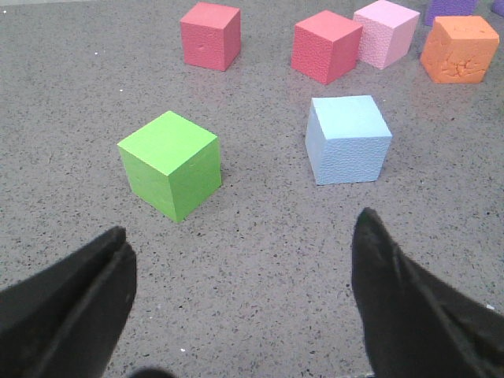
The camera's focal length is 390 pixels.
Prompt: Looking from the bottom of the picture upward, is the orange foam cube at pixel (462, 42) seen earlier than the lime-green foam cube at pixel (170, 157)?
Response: no

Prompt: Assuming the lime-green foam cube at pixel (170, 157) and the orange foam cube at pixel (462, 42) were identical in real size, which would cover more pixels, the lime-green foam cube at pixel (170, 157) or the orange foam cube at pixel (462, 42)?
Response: the lime-green foam cube

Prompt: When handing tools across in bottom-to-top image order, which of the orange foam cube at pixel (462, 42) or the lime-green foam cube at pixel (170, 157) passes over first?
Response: the lime-green foam cube

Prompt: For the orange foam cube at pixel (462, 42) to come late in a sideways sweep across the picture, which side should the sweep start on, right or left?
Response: left

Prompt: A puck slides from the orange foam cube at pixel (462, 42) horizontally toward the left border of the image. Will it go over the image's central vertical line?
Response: yes

